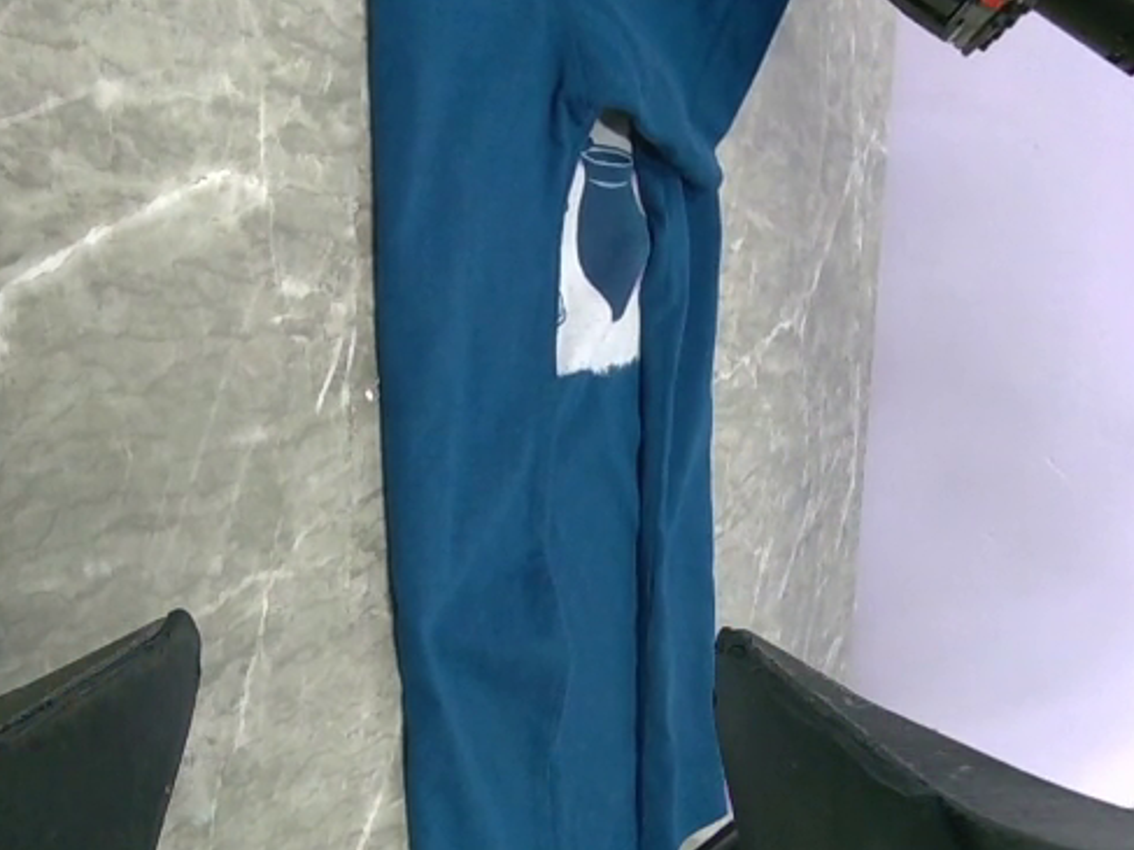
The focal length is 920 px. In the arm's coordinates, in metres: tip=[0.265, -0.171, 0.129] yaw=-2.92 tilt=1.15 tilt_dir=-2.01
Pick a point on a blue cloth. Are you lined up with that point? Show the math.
Blue cloth: at (555, 108)
Where the gripper would land if lowered straight down: (70, 583)
Gap right in the picture ≈ 0.183 m
Gap up in the picture ≈ 0.164 m
Picture right, in the arm's axes = (cos(yaw), sin(yaw)) = (cos(-2.92), sin(-2.92)) = (-0.976, -0.220)
Picture up, in the arm's axes = (-sin(yaw), cos(yaw)) = (0.220, -0.976)
Move = gap right × picture right + gap up × picture up = 0.183 × (-0.976, -0.220) + 0.164 × (0.220, -0.976) = (-0.143, -0.200) m
Target = tip + move = (0.265, -0.171) + (-0.143, -0.200) = (0.122, -0.371) m
Distance to move = √((-0.143)² + (-0.200)²) = 0.246 m
Lined up (within 0.02 m)? 0.246 ≥ 0.02, so no
